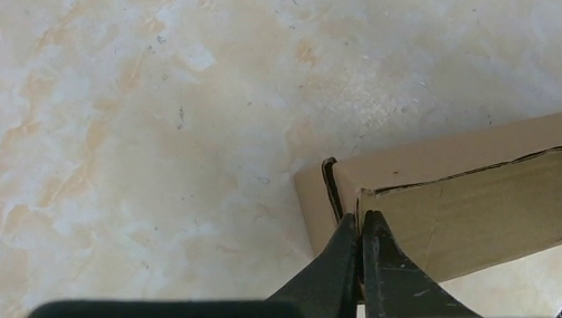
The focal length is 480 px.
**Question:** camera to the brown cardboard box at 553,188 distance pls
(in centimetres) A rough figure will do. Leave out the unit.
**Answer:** 16

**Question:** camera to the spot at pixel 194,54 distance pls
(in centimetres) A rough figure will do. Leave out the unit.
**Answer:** 26

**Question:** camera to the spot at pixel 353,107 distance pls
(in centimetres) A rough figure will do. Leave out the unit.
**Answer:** 26

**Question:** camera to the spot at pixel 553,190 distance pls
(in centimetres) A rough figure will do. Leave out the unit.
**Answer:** 16

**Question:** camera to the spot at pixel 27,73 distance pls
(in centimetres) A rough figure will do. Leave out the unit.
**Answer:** 25

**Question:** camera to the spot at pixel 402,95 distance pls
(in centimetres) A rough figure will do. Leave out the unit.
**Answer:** 26

